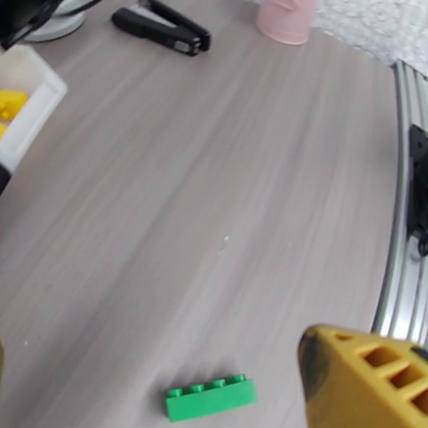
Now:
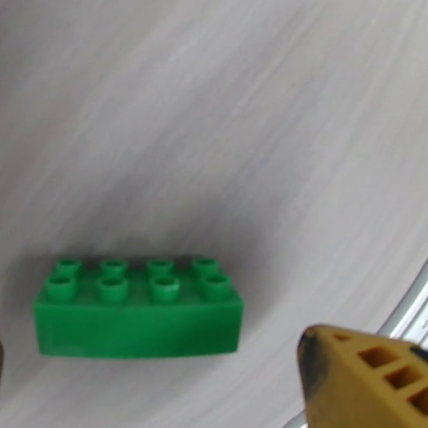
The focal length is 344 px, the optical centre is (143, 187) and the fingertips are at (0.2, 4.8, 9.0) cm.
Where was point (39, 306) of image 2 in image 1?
[167, 400]
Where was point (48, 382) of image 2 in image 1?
out of view
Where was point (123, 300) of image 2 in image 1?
[203, 389]
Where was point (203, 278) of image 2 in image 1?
[236, 378]
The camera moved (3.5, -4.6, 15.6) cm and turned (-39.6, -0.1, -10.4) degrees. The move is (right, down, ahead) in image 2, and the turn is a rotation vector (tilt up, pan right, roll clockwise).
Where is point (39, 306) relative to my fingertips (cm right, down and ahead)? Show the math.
In image 1: (167, 400)
Lens distortion: too large to triangulate
Estimated depth ≈ 9.3 cm
Right of the camera ≈ -3.1 cm
Down from the camera ≈ 3.5 cm
From the fingertips = (right, down, depth) − fingertips = (-3.1, 3.5, 9.3) − (0.2, 4.8, 9.0) = (-3.3, -1.3, 0.3) cm
Between the fingers? maybe
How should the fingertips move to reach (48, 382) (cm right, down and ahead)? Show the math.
In image 1: out of view, so can't triangulate
Estimated depth ≈ 13.0 cm
Right of the camera ≈ -4.3 cm
Down from the camera ≈ 8.8 cm
From the fingertips = (right, down, depth) − fingertips = (-4.3, 8.8, 13.0) − (0.2, 4.8, 9.0) = (-4.5, 4.0, 4.0) cm
Between the fingers? no
